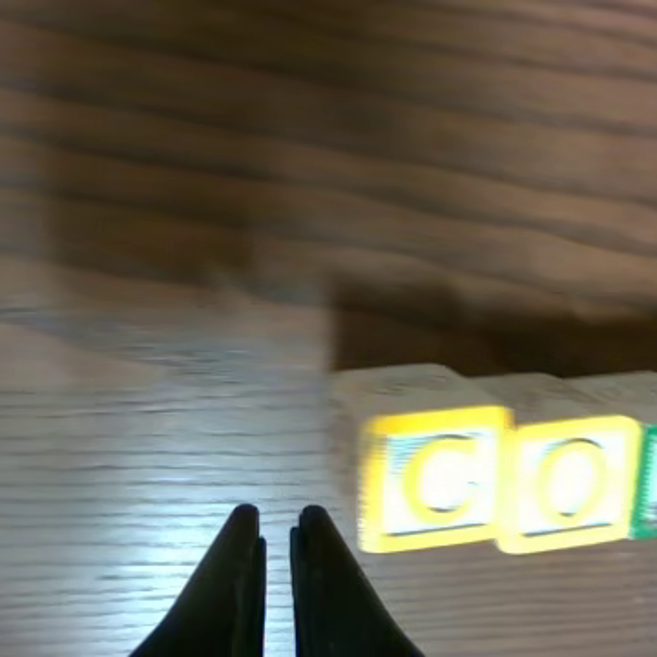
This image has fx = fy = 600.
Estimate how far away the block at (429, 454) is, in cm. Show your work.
Physical size ≈ 2.9 cm
Edge pixels: (357, 463), (496, 447)
Size in the image = √((496 − 357)² + (463 − 447)²) = 140 px
Depth = focal length × physical size / size in the image = 600 × 2.9 / 140 = 12.4 cm
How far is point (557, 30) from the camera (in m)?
0.133
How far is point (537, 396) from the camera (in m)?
0.135
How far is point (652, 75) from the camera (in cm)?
13.9
